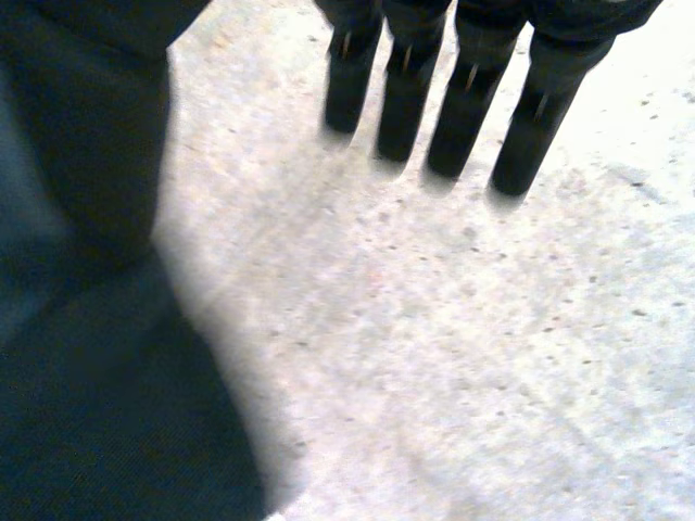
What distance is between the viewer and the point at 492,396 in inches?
18.10

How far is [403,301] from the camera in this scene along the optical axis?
495 millimetres

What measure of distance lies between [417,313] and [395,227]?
0.105 meters

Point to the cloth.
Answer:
(87,325)

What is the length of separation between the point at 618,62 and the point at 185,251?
59.0 centimetres

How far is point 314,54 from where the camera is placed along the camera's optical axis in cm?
59.1

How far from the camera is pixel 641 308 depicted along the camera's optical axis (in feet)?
1.479

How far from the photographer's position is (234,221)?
1.856 feet

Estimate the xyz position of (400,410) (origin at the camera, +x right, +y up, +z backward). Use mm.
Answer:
(63, -171, -475)

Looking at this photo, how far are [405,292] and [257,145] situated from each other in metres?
0.283

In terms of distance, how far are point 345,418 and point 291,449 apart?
0.243 ft

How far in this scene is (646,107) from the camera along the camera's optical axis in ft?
1.610

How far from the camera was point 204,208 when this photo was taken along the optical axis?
1.903ft

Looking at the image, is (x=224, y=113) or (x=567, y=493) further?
(x=224, y=113)

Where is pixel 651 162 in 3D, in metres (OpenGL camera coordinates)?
(0.347, 0.107, -0.478)

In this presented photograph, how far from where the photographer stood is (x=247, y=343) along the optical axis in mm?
526

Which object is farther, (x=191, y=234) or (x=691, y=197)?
(x=191, y=234)
